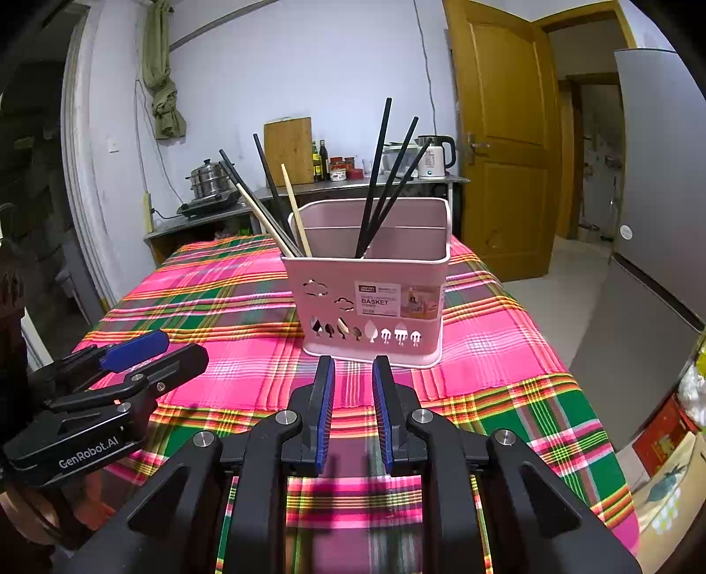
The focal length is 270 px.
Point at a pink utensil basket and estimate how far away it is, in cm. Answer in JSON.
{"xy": [378, 303], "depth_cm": 22.7}
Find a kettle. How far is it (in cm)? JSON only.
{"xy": [432, 166], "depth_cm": 119.4}
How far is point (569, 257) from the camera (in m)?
1.93
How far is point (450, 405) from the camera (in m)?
0.20
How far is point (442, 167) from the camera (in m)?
1.20
